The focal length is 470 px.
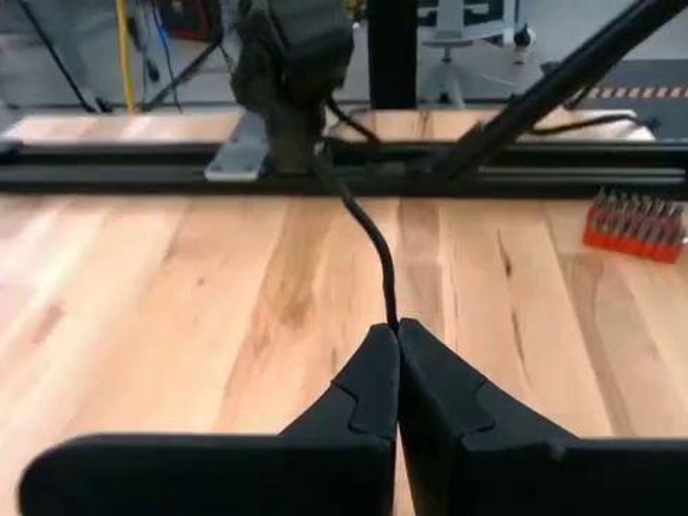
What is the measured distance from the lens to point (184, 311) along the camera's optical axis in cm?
33.4

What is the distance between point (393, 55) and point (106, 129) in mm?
462

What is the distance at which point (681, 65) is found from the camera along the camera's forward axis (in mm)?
2409

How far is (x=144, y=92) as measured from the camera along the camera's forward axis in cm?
263.1

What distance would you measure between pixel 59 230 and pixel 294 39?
10.62 inches

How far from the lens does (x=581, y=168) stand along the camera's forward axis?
42.6 centimetres

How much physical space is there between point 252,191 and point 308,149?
2.63 inches

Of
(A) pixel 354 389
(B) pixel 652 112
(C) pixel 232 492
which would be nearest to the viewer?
(C) pixel 232 492

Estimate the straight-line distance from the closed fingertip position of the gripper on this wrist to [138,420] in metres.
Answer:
0.22

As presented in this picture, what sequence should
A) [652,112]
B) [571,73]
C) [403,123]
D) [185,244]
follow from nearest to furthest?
[571,73] → [185,244] → [403,123] → [652,112]

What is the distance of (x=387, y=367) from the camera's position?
0.08 metres

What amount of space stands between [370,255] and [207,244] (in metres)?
0.14

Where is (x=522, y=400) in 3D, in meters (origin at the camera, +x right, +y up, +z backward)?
(0.103, -0.082, -0.264)

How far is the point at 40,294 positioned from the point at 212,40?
327.9cm

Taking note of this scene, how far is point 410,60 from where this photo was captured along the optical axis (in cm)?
77.6

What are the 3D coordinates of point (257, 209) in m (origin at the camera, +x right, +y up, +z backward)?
(-0.078, 0.043, -0.423)

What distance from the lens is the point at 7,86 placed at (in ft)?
9.32

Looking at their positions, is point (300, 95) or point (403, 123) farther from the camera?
point (403, 123)

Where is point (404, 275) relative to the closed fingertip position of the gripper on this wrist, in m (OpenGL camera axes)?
(0.033, 0.007, -0.238)

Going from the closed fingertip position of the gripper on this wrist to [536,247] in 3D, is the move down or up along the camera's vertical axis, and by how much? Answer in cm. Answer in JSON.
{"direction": "up", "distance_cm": 2.9}

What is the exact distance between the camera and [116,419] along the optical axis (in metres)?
0.27

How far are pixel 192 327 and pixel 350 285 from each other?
0.11 meters

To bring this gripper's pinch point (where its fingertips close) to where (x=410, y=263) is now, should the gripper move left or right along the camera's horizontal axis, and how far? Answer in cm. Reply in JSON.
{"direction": "right", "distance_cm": 3.8}

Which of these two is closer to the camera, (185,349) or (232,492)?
(232,492)

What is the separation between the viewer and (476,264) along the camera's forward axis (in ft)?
1.15

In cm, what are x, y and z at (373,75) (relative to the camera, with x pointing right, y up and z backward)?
(5.1, 31.3, -79.5)
